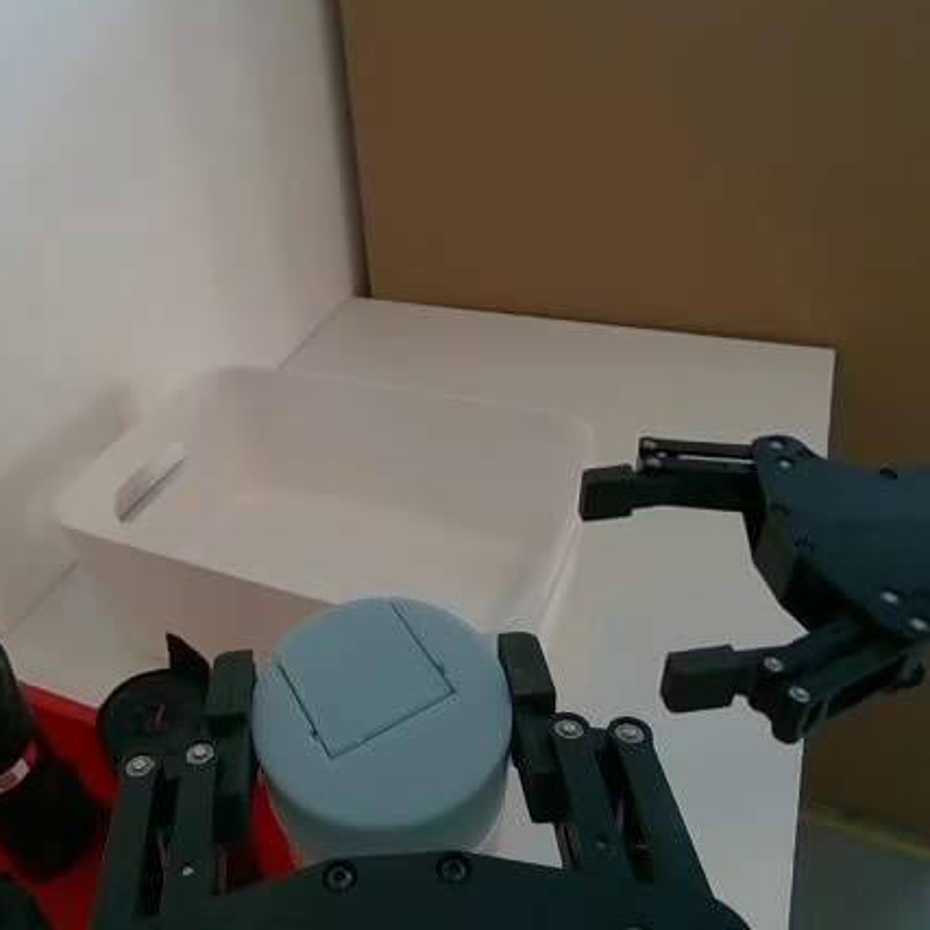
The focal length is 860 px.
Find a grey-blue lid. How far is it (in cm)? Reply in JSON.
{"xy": [380, 702], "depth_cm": 16.7}
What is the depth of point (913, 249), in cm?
70.6
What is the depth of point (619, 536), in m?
0.603
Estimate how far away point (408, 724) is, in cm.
16.4
